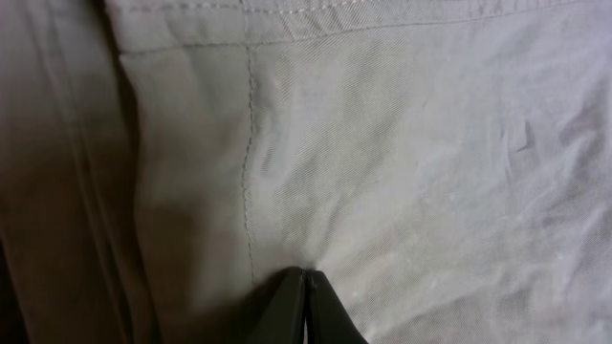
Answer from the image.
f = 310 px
[request] Estimate depth: point x=326, y=197.
[reply] I'd say 10.0 cm.
[request] Quick check: how far is point x=515, y=222 from point x=213, y=32?
[reply] It comes to 14.6 cm.
[request] Is it point x=213, y=32 or point x=515, y=222 that's farther from the camera?
[reply] Looks like point x=515, y=222.
[request] distance from camera to point x=334, y=321?
[reply] That's 6.2 cm.
[request] Checking: how far is point x=188, y=191 from my camera right now?
[reply] Close to 8.2 cm.
